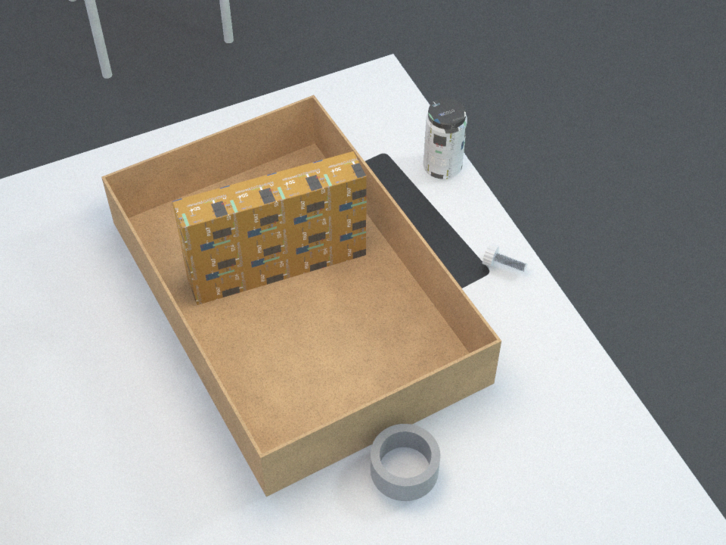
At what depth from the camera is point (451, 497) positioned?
1.68 metres

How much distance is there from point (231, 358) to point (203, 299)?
120 millimetres

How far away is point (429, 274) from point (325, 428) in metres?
0.35

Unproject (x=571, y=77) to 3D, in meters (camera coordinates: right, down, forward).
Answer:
(0.614, -0.574, 3.361)

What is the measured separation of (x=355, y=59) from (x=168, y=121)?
593mm

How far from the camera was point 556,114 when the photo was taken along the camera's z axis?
10.720 feet

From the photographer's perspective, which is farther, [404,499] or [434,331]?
[434,331]

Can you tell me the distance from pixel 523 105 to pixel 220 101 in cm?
87.5

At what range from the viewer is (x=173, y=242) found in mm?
1964

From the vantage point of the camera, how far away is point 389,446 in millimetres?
1711

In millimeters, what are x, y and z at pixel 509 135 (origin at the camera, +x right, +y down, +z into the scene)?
(413, -385, 3216)

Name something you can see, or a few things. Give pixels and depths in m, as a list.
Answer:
- bolt (501, 259): 1.918 m
- jar (445, 138): 1.969 m

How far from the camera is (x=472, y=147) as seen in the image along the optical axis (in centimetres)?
318.7

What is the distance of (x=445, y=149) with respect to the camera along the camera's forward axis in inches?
78.33

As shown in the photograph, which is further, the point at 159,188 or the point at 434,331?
the point at 159,188

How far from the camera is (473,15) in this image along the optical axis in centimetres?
352.9

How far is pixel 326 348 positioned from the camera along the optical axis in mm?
1832

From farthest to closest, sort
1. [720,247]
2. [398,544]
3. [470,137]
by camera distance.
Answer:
[470,137], [720,247], [398,544]
